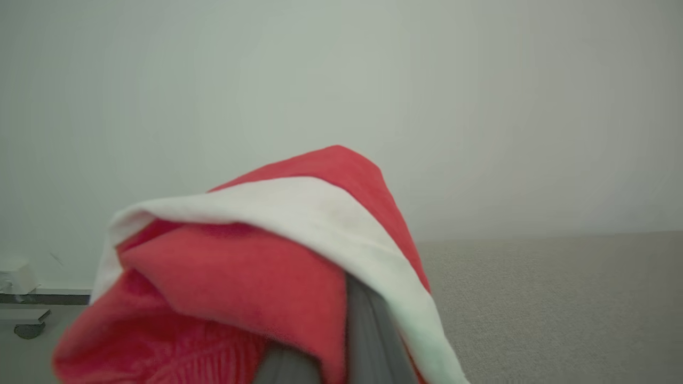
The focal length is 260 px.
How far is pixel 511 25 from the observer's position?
550 mm

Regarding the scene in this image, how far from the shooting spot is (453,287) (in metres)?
0.36

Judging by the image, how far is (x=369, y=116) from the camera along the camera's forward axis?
2.033ft

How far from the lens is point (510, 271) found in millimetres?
373

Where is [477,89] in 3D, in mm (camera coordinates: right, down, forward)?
(326, -290, 601)

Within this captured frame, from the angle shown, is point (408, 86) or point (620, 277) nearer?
point (620, 277)

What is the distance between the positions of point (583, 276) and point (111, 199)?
1.02 metres

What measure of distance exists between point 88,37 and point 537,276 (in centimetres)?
98.1

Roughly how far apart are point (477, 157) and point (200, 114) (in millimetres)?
694

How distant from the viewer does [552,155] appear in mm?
667

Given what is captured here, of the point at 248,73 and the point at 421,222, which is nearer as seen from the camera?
the point at 248,73

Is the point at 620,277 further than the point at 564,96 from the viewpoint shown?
No

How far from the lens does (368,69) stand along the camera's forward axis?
0.58 m

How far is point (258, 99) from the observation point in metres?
0.60

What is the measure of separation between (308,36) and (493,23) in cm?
40.8

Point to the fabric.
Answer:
[239, 277]

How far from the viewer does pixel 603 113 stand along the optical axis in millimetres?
626

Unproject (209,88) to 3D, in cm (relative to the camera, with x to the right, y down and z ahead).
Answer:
(-29.7, -28.3, 58.8)
